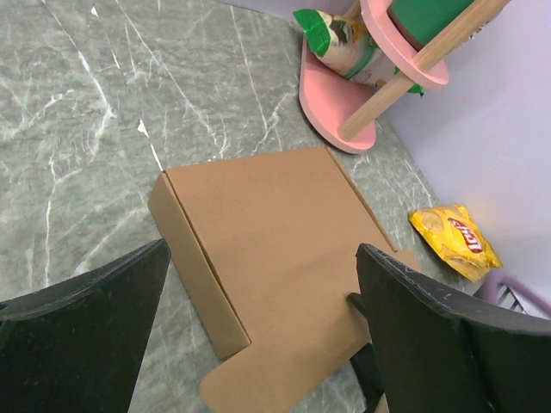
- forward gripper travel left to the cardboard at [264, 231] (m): 0.12
